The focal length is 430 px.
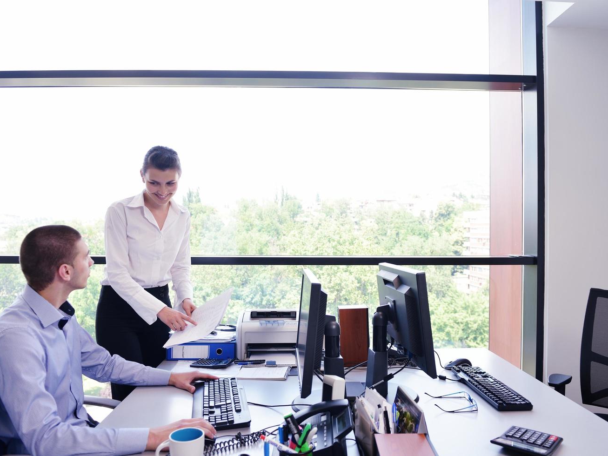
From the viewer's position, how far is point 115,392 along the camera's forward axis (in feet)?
6.78

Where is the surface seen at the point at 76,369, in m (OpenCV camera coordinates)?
(-0.84, 0.53, 1.64)

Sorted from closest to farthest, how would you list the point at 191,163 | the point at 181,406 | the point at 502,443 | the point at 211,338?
the point at 502,443 < the point at 181,406 < the point at 211,338 < the point at 191,163

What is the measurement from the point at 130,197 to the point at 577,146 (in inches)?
109

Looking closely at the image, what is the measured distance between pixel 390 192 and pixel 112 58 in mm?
2087

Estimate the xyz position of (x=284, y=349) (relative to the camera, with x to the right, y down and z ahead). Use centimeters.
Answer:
(-9, 60, 215)

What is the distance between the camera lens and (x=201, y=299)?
2940mm

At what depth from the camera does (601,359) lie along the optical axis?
6.79ft

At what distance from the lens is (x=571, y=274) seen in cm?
280

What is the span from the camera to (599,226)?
110 inches

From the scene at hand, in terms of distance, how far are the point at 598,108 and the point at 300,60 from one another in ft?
6.52

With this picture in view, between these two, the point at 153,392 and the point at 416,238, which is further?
the point at 416,238

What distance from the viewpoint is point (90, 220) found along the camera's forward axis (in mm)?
2950

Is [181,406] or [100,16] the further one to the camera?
[100,16]

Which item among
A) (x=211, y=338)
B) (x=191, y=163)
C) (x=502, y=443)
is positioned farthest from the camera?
(x=191, y=163)

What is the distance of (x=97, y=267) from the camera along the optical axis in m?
2.90

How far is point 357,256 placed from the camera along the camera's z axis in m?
2.87

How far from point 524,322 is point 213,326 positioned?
87.9 inches

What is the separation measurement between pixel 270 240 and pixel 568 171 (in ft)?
6.64

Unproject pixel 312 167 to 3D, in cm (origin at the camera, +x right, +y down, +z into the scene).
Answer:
(6, -41, 293)

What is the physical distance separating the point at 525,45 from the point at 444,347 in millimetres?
2146

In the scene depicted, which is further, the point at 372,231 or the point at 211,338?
the point at 372,231

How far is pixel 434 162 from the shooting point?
9.67 ft
